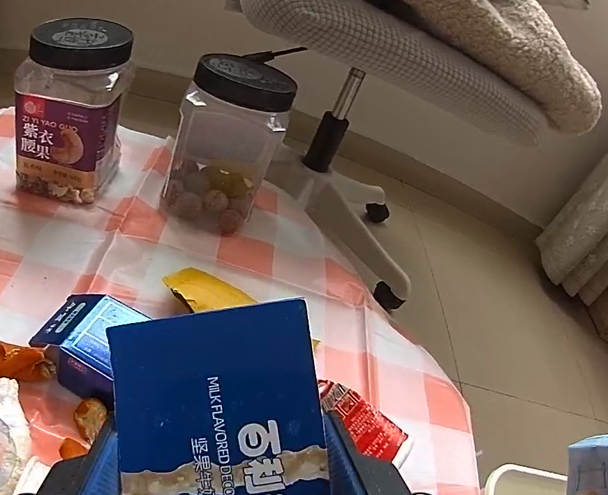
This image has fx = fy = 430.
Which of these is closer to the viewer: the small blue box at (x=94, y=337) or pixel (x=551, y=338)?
The small blue box at (x=94, y=337).

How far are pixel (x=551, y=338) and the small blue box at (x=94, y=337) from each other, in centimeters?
128.3 cm.

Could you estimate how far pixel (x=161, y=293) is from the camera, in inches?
13.5 in.

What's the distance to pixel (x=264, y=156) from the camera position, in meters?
0.389 m.

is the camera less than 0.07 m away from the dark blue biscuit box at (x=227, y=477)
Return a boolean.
False

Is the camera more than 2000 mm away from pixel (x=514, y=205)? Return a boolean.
False

